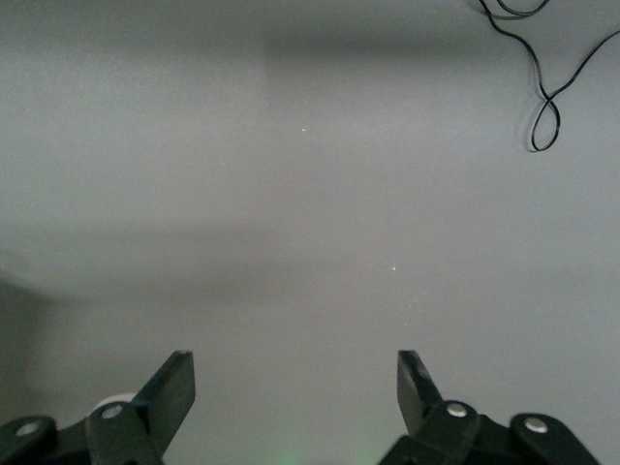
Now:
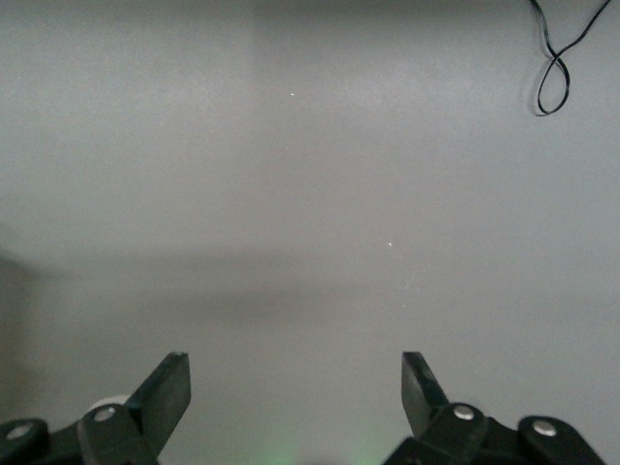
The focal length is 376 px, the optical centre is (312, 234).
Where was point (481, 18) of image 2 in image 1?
[482, 62]
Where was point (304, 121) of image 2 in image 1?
[313, 155]
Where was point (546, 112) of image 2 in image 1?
[538, 149]
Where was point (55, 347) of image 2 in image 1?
[66, 369]
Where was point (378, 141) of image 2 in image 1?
[383, 174]
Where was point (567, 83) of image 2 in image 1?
[557, 123]
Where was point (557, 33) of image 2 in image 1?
[550, 77]
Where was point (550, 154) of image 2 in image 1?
[541, 187]
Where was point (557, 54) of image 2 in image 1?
[550, 97]
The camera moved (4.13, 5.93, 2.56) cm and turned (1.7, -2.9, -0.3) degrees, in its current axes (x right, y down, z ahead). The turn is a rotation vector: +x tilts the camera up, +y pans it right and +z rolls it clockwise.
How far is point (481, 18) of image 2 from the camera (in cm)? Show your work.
Same point in image 1: (482, 62)
Lens distortion: small
Without the rotation = (482, 62) rotated by (-1.7, 2.9, 0.3) degrees = (504, 72)
Disparity in y = 72 - 18 = 54 px
Pixels from centre = 72 - 234 = -162 px
Depth = (focal length × move down - pixels from centre × move ahead) / disparity = (376 × 5.93 - (-162) × 2.56) / 54 = (2229.68 - (-414.72)) / 54 = 2644.4 / 54 = 49.0 cm
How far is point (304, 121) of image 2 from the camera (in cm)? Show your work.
Same point in image 1: (313, 155)
Lens distortion: small
Without the rotation = (313, 155) rotated by (-1.7, 2.9, 0.3) degrees = (332, 167)
Disparity in y = 167 - 121 = 46 px
Pixels from centre = 167 - 234 = -67 px
Depth = (focal length × move down - pixels from centre × move ahead) / disparity = (376 × 5.93 - (-67) × 2.56) / 46 = (2229.68 - (-171.52)) / 46 = 2401.2 / 46 = 52.2 cm
